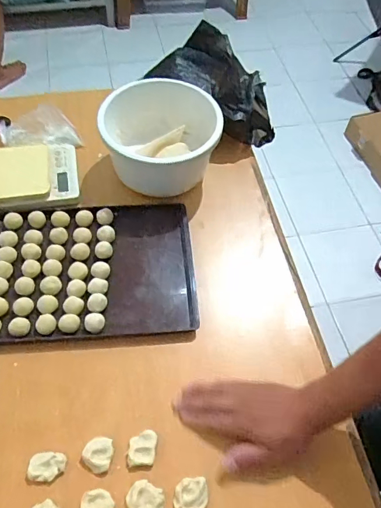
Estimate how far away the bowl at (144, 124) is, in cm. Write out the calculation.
Opposite edges: (97, 128), (223, 128)
True span ≈ 22.5 cm
Apparent span = 223 − 97 = 126 px
Focal length ≈ 430 px
Depth = focal length × true span / apparent span = 430 × 22.5 / 126 = 76.8 cm
